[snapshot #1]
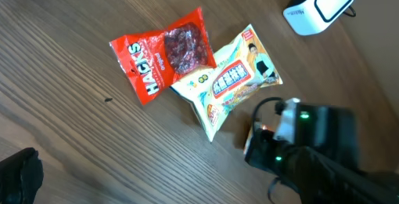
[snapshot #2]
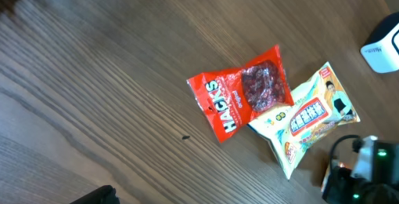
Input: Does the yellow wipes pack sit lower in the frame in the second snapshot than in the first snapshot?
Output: Yes
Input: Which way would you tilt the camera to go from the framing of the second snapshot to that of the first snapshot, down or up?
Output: Down
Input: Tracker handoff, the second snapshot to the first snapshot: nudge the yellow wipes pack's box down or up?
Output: Up
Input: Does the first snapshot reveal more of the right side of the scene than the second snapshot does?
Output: Yes
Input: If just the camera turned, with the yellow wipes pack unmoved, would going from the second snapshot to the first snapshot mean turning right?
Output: Yes
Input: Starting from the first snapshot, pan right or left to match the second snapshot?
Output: Left
